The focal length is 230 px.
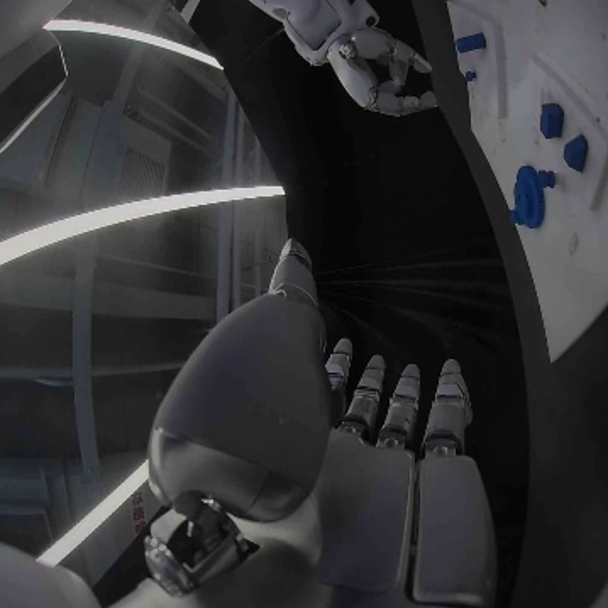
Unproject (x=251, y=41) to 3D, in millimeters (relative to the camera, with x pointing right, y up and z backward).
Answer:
(-282, 1179, -955)

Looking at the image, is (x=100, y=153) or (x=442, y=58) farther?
(x=100, y=153)

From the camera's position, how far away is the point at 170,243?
6.626ft

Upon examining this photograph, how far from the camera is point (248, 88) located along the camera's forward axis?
4.029ft

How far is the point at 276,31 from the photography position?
2.868ft

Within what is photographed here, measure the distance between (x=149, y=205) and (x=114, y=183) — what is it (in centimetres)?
99.4

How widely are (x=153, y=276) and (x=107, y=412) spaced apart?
3.466 ft

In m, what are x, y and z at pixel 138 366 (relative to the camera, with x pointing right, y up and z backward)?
(-1.432, -0.453, -1.685)

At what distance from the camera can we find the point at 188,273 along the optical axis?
2175 millimetres

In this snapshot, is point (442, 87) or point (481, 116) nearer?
point (481, 116)

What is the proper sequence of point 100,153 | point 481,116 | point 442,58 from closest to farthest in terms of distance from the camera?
point 481,116 → point 442,58 → point 100,153

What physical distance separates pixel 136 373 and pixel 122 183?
147.1cm

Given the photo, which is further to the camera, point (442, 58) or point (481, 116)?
point (442, 58)

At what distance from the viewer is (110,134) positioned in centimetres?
158.7

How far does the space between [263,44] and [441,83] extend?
42.67 inches

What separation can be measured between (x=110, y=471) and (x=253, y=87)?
8.659ft

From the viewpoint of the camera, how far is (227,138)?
285.3cm

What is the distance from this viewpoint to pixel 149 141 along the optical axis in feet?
6.399

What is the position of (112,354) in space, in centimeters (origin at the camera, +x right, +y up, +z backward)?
(-156.5, -35.5, -150.6)

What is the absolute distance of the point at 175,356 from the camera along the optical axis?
198.1 cm

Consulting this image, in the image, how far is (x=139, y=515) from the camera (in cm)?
141.3

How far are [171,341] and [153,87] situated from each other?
2406 mm

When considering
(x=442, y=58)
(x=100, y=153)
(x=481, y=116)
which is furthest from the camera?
(x=100, y=153)
